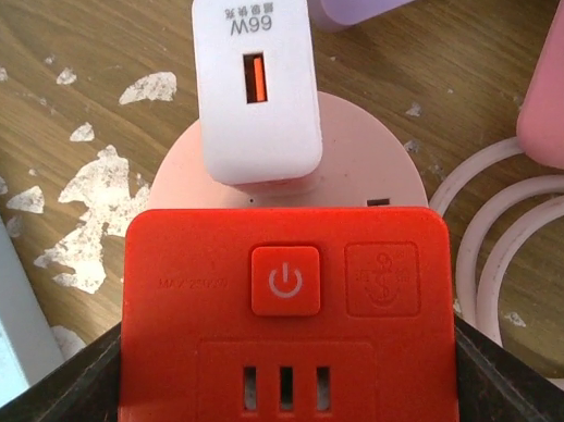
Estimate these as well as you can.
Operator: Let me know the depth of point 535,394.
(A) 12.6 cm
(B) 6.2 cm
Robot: (B)
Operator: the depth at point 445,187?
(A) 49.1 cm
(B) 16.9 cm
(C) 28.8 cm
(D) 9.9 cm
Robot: (B)
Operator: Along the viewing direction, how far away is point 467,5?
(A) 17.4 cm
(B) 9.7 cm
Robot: (A)
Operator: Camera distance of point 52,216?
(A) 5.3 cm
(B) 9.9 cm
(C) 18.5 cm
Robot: (C)
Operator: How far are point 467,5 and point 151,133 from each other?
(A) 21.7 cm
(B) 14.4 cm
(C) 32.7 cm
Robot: (B)
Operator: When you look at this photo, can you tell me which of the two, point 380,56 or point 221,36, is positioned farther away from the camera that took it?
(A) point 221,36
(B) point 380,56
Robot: (B)
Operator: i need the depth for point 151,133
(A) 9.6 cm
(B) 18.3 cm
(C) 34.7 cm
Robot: (B)
